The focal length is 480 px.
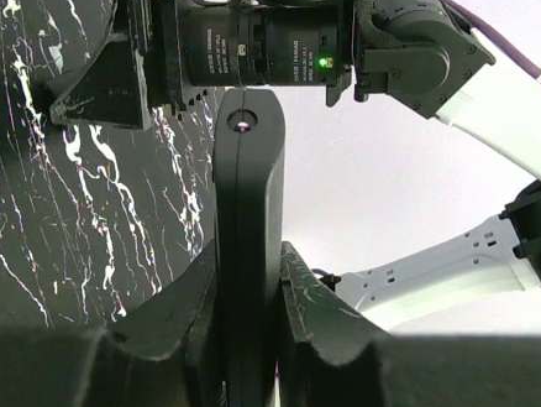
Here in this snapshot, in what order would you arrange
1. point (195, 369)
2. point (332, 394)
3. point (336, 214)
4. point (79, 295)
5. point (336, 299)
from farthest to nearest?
point (336, 214), point (79, 295), point (336, 299), point (195, 369), point (332, 394)

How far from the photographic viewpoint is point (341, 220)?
2.824 ft

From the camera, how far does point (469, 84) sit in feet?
1.057

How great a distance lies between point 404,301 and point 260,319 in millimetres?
423

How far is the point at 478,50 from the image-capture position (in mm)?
300

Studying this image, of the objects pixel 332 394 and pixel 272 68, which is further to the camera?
pixel 272 68

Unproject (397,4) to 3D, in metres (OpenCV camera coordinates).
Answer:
(0.082, -0.129, 0.309)

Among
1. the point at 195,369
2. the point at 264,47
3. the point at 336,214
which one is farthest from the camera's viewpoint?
the point at 336,214

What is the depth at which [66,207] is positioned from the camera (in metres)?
0.347

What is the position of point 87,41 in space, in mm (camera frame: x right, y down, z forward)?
(-163, -144, 416)

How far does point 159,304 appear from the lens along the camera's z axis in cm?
9.4

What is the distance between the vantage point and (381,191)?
83.4 cm

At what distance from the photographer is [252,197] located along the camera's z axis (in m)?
0.085

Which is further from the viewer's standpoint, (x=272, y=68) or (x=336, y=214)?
(x=336, y=214)

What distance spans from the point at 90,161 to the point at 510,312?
741mm

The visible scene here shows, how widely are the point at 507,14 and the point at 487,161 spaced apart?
0.748 ft

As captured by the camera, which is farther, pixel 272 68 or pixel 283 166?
pixel 272 68

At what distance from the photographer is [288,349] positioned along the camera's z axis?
0.296 ft

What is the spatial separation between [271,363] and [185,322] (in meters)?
0.034

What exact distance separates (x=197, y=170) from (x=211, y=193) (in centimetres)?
4.6

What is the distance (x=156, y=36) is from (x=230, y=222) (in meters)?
0.264

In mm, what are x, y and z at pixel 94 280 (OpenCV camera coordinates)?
(-134, 58, 362)

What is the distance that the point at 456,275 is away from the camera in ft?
1.534
